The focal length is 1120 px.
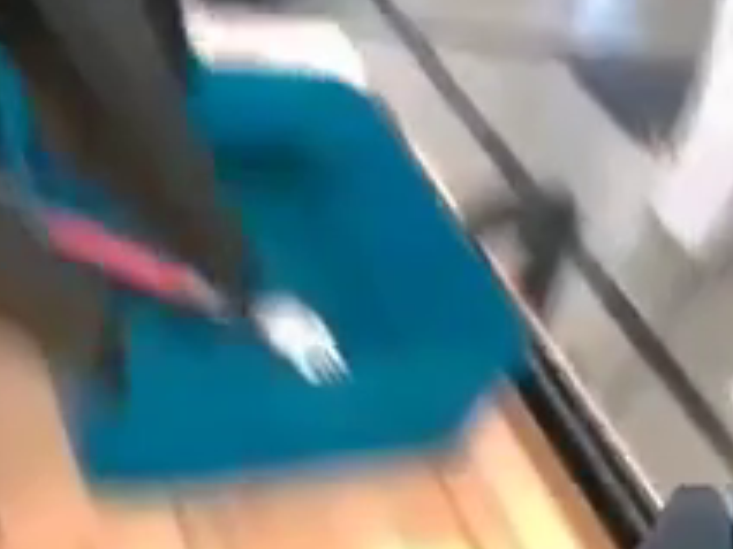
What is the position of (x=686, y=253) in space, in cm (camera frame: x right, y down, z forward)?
(71.9, -5.0, 245.5)

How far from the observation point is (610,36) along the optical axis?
133.13 inches

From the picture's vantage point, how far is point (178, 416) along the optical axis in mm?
445

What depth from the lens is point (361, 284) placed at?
0.614 metres

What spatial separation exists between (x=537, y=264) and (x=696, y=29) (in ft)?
10.619

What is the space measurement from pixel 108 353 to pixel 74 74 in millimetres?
44

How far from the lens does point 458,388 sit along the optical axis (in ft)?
1.608

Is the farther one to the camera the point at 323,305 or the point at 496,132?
the point at 496,132

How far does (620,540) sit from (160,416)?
20.7 cm

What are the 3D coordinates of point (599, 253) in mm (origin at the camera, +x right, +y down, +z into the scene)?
(501, -46, 2369)

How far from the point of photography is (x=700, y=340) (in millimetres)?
2186

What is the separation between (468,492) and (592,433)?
0.238 ft

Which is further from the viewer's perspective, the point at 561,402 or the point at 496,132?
the point at 496,132

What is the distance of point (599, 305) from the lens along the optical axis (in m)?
2.206

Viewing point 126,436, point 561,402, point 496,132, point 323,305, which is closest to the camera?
point 126,436

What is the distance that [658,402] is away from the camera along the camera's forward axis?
1984mm

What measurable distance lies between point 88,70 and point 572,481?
40.0 cm

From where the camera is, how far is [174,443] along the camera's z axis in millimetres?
455

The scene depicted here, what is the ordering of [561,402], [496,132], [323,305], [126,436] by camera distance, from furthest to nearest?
[496,132] > [323,305] > [561,402] > [126,436]

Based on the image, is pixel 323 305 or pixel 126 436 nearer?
pixel 126 436

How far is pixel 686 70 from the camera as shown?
3.332 metres

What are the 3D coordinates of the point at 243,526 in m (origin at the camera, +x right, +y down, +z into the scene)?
(-0.046, 0.101, 0.466)

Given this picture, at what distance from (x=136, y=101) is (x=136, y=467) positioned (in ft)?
1.020
